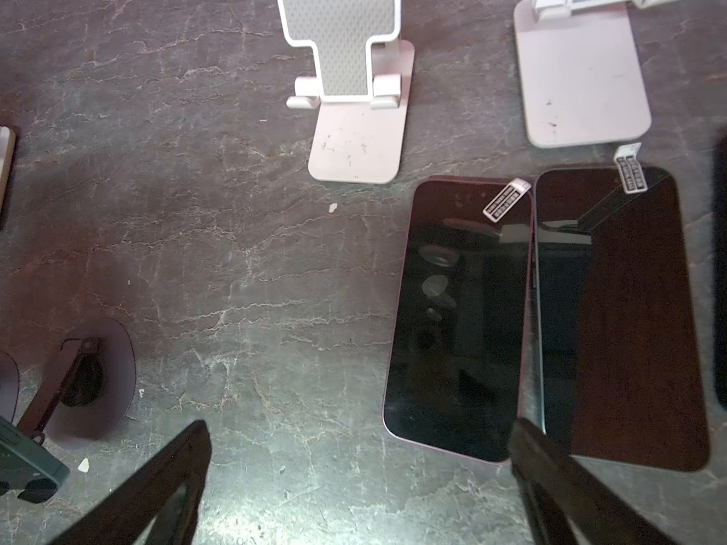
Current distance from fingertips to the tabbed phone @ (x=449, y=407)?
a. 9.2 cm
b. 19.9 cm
a.
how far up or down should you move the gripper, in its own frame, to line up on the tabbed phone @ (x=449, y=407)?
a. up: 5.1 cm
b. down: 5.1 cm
b.
